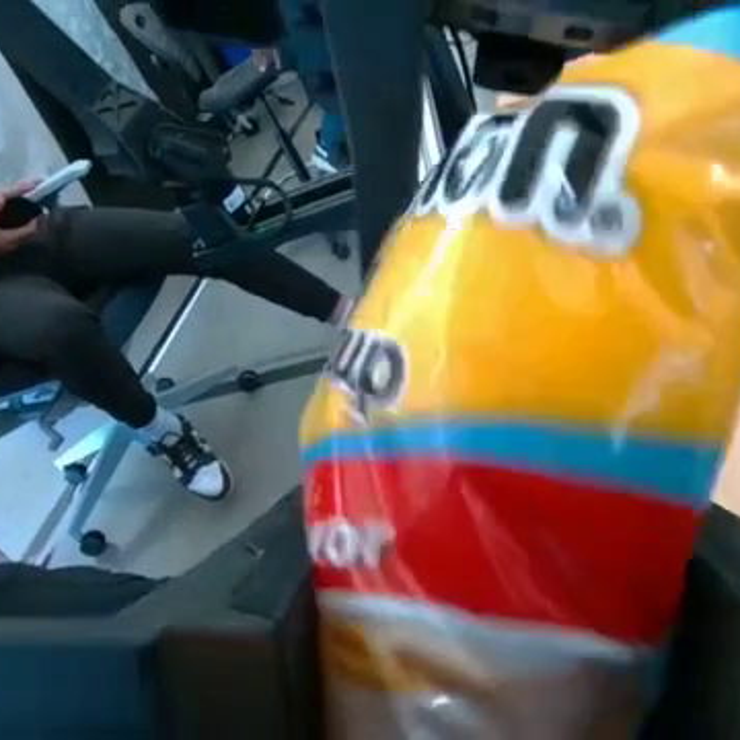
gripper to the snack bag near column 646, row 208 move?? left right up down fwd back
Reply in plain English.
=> Move the gripper 1 inch right, 2 inches up and 1 inch back.
